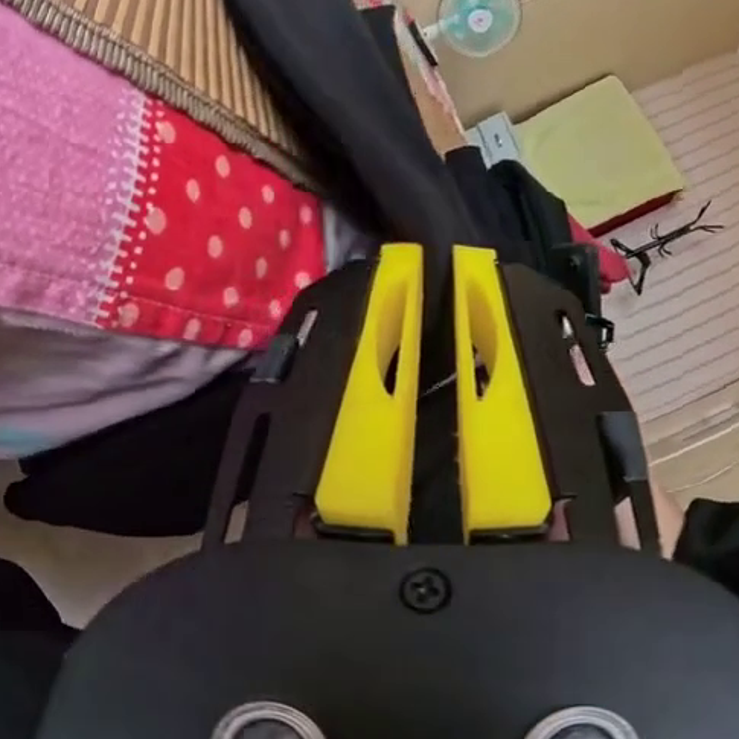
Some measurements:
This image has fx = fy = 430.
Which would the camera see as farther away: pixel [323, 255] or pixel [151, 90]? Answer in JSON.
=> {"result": "pixel [323, 255]"}
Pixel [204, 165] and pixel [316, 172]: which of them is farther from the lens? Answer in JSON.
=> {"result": "pixel [316, 172]"}
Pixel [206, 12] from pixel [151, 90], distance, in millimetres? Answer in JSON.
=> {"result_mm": 109}
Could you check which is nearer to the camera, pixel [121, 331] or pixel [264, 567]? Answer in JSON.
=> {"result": "pixel [264, 567]"}
